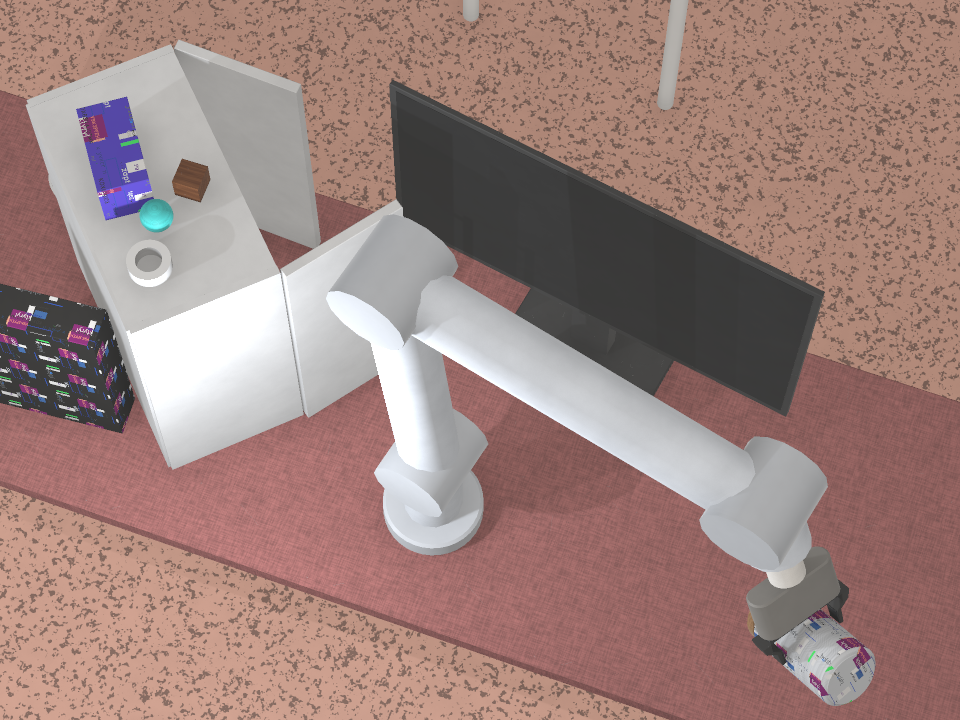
distance from camera to the cube seen at (191, 180)? Roughly is fine.
Answer: Its depth is about 2.9 m.
The ball seen at (156, 215) and the jar seen at (826, 658): distance? Roughly is fine.
Answer: ~0.9 m
Say which is nearer to the lens: point (338, 184) or the monitor seen at (601, 259).
Answer: The monitor seen at (601, 259) is closest.
How much distance separates the camera from point (717, 520)? Roughly is fine.
Answer: Point (717, 520) sits about 2.6 m away.
